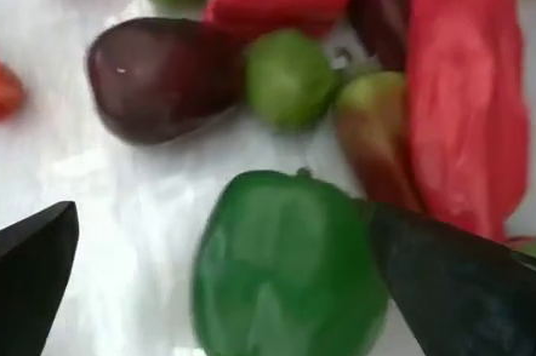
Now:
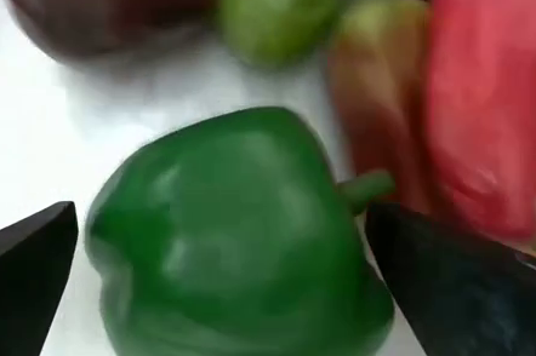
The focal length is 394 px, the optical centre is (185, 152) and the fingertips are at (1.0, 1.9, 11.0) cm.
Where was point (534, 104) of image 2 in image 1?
[485, 148]
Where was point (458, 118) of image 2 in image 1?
[434, 161]
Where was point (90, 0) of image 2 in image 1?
[155, 105]
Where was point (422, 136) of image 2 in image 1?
[413, 176]
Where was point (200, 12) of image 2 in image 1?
[234, 101]
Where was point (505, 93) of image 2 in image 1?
[464, 142]
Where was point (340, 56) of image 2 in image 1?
[342, 119]
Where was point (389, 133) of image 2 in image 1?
[388, 175]
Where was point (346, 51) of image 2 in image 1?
[347, 116]
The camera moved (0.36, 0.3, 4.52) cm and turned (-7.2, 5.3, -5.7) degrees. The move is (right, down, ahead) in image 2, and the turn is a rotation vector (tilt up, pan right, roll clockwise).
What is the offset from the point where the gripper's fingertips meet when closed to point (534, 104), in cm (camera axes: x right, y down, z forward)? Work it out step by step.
Match in image 1: (485, 148)
Lens distortion: small
With the camera's turn undone = (485, 148) rotated by (7.2, -5.3, 5.7) degrees = (434, 127)
Disparity in x = 434 - 534 = -100 px
Pixels from centre = 434 - 185 = 249 px
Depth = (focal length * move right - pixels from centre * move ahead) / disparity = (394 * 0.36 - 249 * 4.52) / (-100) = (141.84 - 1125.48) / (-100) = -983.64 / (-100) = 9.8 cm
Right of the camera = (x - centre x) * depth / focal length = (534 - 185) * 9.8 / 394 = 8.7 cm
Down from the camera = (y - centre y) * depth / focal length = (104 - 152) * 9.8 / 394 = -1.2 cm
Offset = (right, down, depth) - fingertips = (8.7, -1.2, 9.8) - (1.0, 1.9, 11.0) = (7.7, -3.1, -1.2) cm
Between the fingers? no
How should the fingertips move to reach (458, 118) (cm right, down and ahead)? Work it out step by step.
Match in image 1: (434, 161)
Lens distortion: small
With the camera's turn undone = (434, 161) rotated by (7.2, -5.3, 5.7) degrees = (386, 134)
Disparity in x = 386 - 458 = -72 px
Pixels from centre = 386 - 185 = 201 px
Depth = (focal length * move right - pixels from centre * move ahead) / disparity = (394 * 0.36 - 201 * 4.52) / (-72) = (141.84 - 908.52) / (-72) = -766.68 / (-72) = 10.6 cm
Right of the camera = (x - centre x) * depth / focal length = (458 - 185) * 10.6 / 394 = 7.3 cm
Down from the camera = (y - centre y) * depth / focal length = (118 - 152) * 10.6 / 394 = -0.9 cm
Offset = (right, down, depth) - fingertips = (7.3, -0.9, 10.6) - (1.0, 1.9, 11.0) = (6.3, -2.8, -0.4) cm
Between the fingers? no
